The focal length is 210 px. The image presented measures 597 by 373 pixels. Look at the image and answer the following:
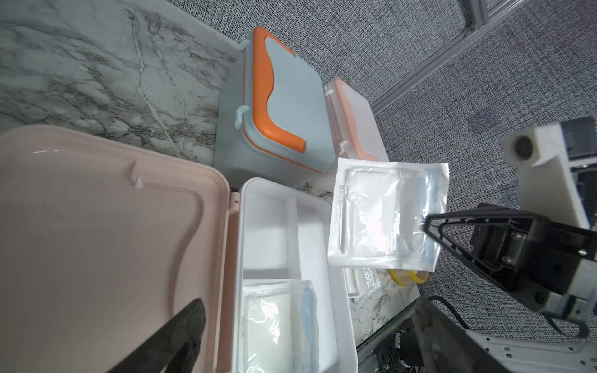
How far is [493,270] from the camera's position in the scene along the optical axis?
0.175m

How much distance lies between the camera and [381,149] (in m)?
0.491

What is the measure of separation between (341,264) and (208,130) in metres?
0.320

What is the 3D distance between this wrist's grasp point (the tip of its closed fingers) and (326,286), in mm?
210

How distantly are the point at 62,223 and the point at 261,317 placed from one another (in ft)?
0.572

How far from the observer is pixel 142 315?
0.162m

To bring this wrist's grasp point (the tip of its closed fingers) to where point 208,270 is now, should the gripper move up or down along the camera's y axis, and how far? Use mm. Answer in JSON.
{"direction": "down", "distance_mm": 20}

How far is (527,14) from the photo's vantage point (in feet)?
2.004

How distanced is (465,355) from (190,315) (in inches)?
3.80

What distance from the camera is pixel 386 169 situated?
19.4cm

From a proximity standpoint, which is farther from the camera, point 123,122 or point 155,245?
point 123,122

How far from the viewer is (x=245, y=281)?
0.203 m

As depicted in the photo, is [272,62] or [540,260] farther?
[272,62]

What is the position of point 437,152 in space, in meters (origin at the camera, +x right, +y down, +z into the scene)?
(0.484, -0.128, 0.760)

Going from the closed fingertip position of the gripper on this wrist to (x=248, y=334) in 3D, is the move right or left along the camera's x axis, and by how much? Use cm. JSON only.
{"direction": "left", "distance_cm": 5.2}

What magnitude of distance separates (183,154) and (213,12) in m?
0.379

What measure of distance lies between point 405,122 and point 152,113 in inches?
33.25

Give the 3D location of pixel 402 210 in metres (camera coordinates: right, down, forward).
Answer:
(0.092, 0.018, 0.195)

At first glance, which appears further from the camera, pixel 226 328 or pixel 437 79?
pixel 437 79

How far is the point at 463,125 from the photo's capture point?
2.323ft

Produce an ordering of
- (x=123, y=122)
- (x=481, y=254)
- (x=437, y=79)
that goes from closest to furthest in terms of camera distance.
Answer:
(x=481, y=254) < (x=123, y=122) < (x=437, y=79)

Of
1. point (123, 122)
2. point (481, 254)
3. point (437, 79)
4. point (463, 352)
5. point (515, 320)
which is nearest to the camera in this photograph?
point (463, 352)

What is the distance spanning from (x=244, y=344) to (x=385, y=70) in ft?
2.911

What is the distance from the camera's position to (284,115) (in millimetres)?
284

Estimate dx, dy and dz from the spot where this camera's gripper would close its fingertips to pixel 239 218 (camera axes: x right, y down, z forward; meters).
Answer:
(-0.067, -0.023, 0.118)

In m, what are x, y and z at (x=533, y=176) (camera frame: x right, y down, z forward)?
(0.199, -0.011, 0.181)

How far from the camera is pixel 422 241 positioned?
0.192 metres
